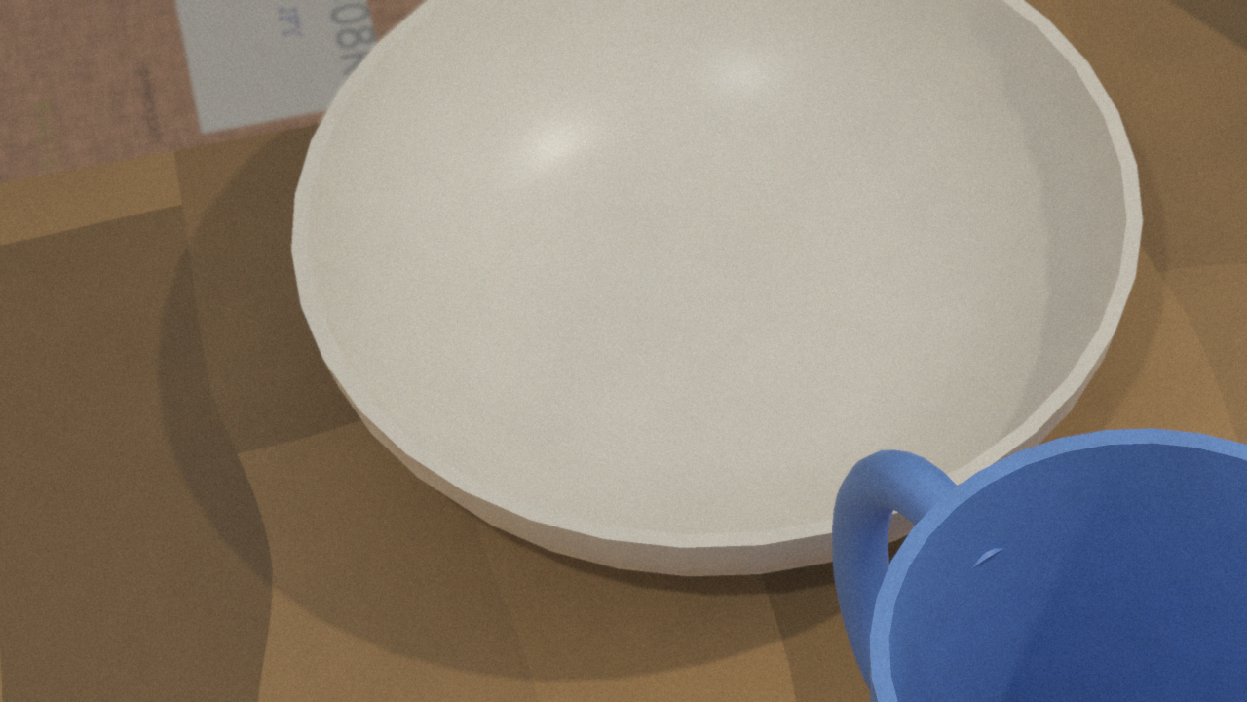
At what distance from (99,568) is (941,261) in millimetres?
178

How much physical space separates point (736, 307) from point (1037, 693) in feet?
0.471

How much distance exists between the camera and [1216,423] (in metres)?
0.829

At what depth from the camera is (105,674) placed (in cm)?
80.4

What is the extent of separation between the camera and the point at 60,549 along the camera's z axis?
824mm

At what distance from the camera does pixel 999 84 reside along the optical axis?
2.799ft

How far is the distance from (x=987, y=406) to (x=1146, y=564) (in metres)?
0.117

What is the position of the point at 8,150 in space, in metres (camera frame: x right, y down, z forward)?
(-0.262, -0.085, 1.810)

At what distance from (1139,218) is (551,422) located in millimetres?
121

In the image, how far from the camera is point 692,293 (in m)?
0.852

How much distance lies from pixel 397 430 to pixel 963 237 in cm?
13.4

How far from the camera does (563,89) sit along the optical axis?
871 mm

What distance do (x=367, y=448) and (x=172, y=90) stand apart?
3.317 ft

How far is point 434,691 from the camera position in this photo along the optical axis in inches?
31.41

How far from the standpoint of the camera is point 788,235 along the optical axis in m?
0.860

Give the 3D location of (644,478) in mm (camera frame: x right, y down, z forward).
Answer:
(4, 25, 822)

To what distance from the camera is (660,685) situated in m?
0.796

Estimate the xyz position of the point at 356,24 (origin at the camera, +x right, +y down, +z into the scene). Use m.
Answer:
(-0.116, -0.142, 1.847)
